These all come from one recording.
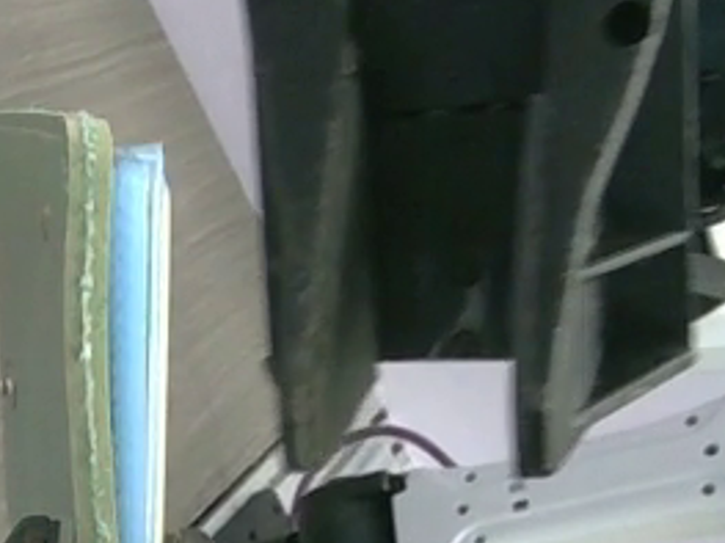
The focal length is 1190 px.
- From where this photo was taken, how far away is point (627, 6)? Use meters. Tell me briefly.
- The camera sees point (627, 6) at a depth of 0.215m.
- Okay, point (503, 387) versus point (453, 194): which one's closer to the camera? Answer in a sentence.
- Checking point (503, 387) against point (453, 194), the one with less depth is point (453, 194).
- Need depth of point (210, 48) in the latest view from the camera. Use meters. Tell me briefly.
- Point (210, 48) in the latest view sits 0.927m from the camera.
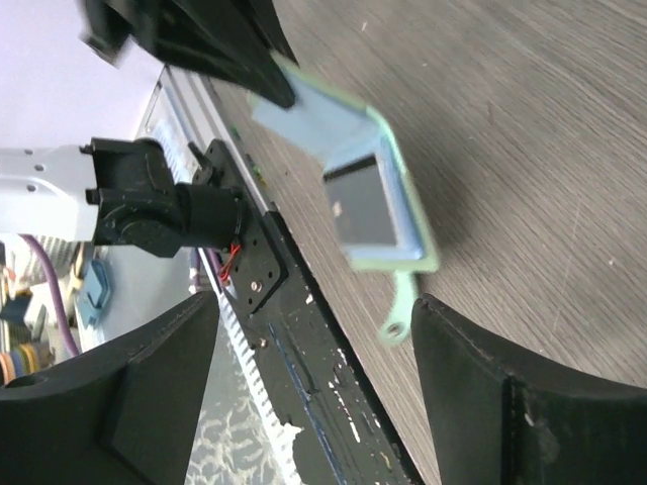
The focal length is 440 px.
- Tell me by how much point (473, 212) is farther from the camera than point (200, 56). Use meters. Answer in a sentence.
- From the camera, point (473, 212) is more distant than point (200, 56) by 0.047m.
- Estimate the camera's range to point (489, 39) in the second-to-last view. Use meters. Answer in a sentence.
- The distance from the camera to point (489, 39) in the second-to-last view is 0.237m.
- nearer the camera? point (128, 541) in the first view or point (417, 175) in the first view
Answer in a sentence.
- Weighing point (128, 541) in the first view against point (417, 175) in the first view for camera distance, the nearer is point (128, 541) in the first view.
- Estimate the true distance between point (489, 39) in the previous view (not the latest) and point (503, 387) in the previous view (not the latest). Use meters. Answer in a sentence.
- The segment joining point (489, 39) in the previous view (not the latest) and point (503, 387) in the previous view (not the latest) has a length of 0.742m.
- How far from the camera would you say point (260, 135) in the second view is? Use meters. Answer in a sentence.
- Looking through the camera, point (260, 135) in the second view is about 0.442m away.
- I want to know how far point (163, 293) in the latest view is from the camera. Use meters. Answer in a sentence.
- The range from the camera to point (163, 293) in the latest view is 0.580m.
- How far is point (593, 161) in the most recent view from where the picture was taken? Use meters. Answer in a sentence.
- The z-distance from the camera to point (593, 161) in the most recent view is 0.223m.
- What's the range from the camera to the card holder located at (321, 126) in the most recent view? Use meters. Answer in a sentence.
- The depth at the card holder located at (321, 126) in the most recent view is 0.253m.
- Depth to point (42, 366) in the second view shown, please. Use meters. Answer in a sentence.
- The photo places point (42, 366) in the second view shown at a depth of 3.068m.
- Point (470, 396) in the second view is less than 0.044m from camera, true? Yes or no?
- no
